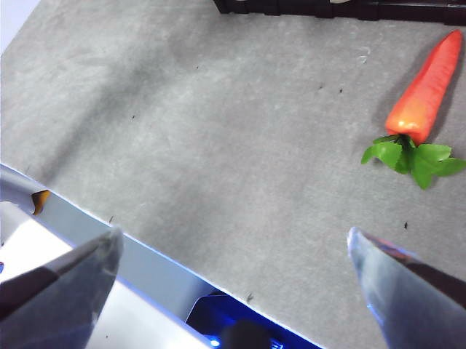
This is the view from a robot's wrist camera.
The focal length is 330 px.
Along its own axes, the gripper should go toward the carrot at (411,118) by 15.5 cm right and 1.2 cm up.
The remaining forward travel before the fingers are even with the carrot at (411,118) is 17.8 cm.
